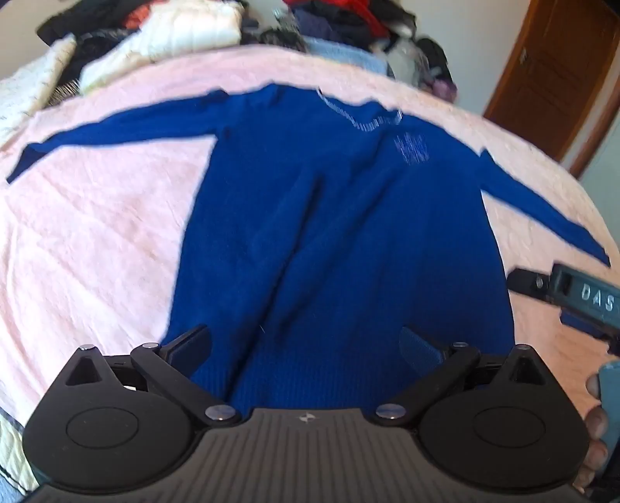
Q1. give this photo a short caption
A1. blue sweater spread out on a bed

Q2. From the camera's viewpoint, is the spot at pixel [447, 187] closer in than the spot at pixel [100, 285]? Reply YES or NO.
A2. NO

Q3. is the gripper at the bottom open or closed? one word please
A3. open

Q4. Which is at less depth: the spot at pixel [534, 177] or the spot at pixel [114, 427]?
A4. the spot at pixel [114, 427]

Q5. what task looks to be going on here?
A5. folding laundry

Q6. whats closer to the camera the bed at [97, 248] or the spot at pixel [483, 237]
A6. the bed at [97, 248]

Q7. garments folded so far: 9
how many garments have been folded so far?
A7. 9 garments have been folded so far.

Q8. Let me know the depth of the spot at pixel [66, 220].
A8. approximately 25.6 centimeters

